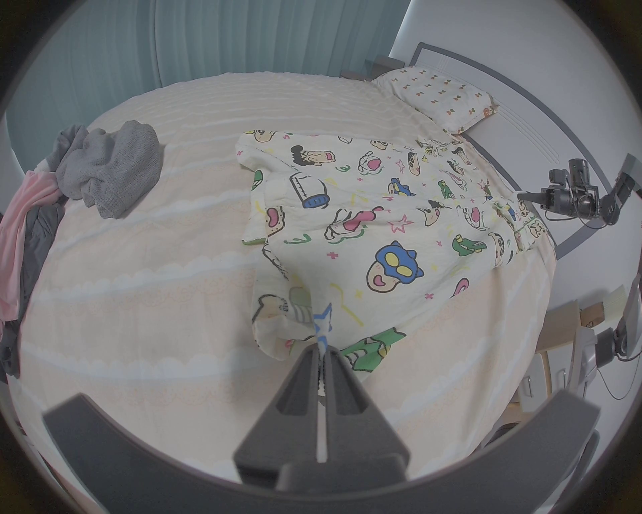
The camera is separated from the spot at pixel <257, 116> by 278 mm.
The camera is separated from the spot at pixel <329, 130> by 282 mm.
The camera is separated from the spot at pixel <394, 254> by 132 mm.
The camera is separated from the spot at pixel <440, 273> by 133 mm.
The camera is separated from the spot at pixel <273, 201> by 120 mm.
